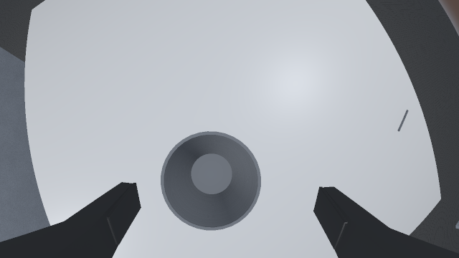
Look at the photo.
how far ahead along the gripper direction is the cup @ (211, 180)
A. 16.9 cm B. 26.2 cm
A.
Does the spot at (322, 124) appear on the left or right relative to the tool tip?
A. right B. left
A.
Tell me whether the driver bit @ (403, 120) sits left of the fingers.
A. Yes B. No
B.
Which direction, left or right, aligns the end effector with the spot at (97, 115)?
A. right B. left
B.
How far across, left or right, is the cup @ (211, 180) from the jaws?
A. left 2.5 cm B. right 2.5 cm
A.
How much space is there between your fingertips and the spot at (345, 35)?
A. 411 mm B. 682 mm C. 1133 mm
A.
